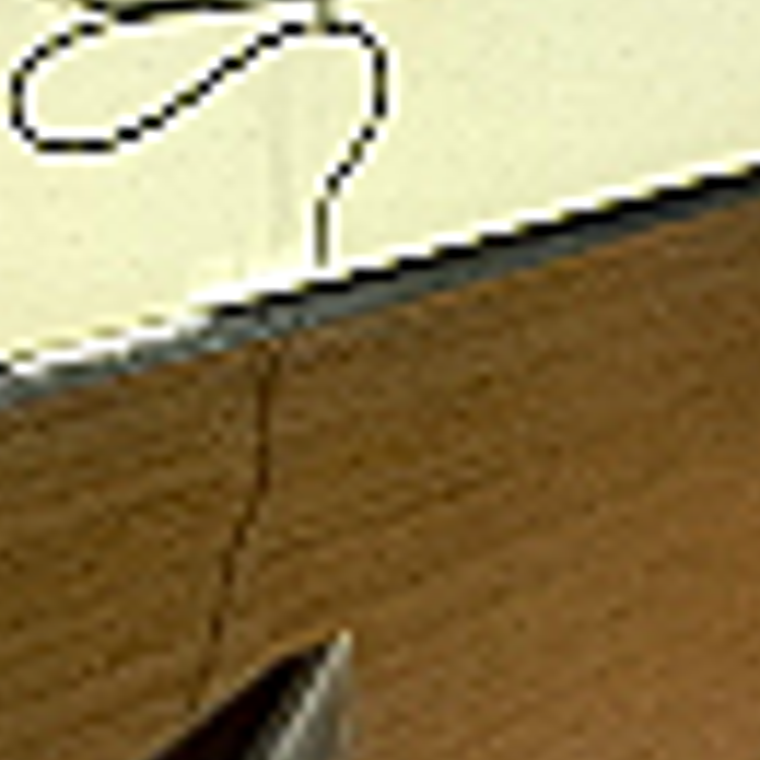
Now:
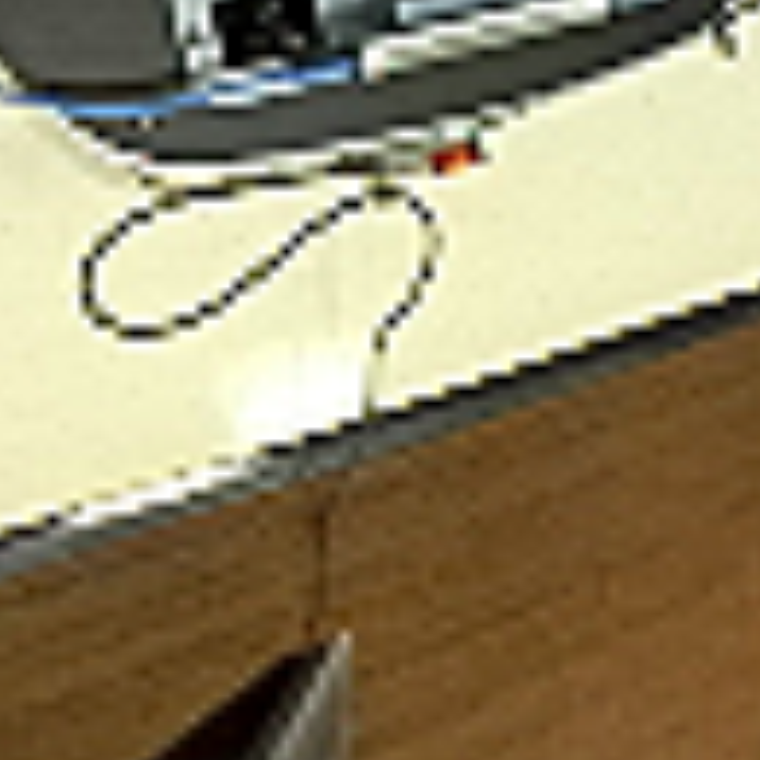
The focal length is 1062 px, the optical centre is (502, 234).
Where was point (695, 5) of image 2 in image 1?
out of view
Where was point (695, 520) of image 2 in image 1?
[646, 407]
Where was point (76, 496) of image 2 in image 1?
[19, 345]
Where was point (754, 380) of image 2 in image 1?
[711, 269]
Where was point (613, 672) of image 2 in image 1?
[559, 553]
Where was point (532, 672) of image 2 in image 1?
[477, 549]
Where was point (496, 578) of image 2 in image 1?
[445, 454]
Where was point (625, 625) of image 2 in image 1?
[572, 508]
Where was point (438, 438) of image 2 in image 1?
[388, 308]
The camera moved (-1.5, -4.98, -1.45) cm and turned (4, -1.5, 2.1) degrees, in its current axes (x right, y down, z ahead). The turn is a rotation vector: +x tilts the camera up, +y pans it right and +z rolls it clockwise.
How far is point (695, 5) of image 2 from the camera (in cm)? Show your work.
Same point in image 1: out of view, so can't triangulate
Estimated depth ≈ 49.3 cm
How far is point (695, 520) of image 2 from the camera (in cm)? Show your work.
Same point in image 1: (646, 407)
Lens distortion: small
Without the rotation = (646, 407) rotated by (-4, 1.5, -2.1) degrees = (684, 479)
Disparity in y = 479 − 520 = -41 px
Pixels from centre = 479 − 234 = 245 px
Depth = (focal length × move down − pixels from centre × move ahead) / disparity = (1062 × (-4.98) − 245 × (-1.45)) / (-41) = (-5288.76 − (-355.25)) / (-41) = -4933.51 / (-41) = 120.3 cm
